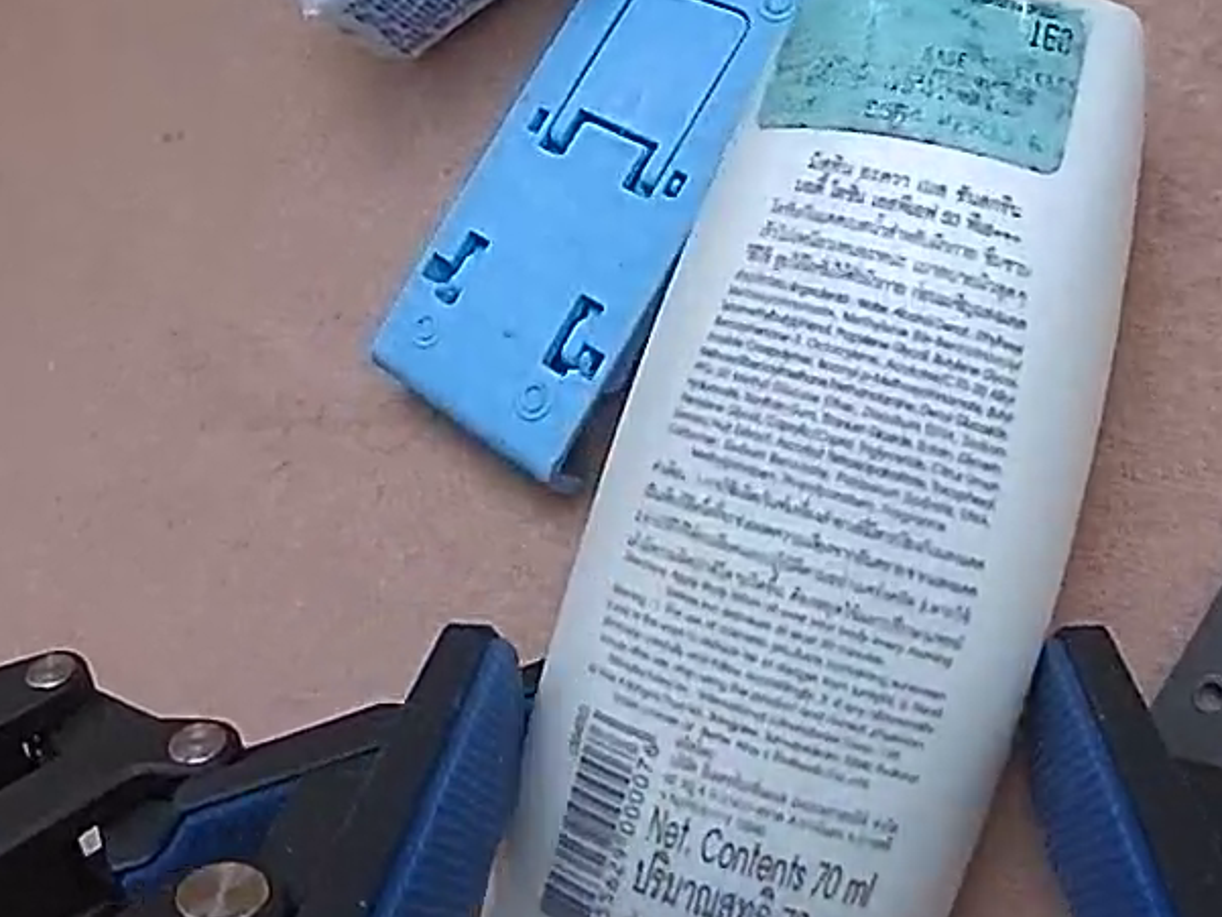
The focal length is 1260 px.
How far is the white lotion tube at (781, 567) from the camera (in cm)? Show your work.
Real size ≈ 4.4 cm
Opposite edges: (588, 509), (1043, 646)
Size in pixels = √((1043 - 588)² + (646 - 509)²) = 475 px
Depth = focal length × real size / size in pixels = 1260 × 4.4 / 475 = 11.7 cm
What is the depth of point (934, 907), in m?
0.11
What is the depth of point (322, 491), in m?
0.17
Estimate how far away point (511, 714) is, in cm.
11.3
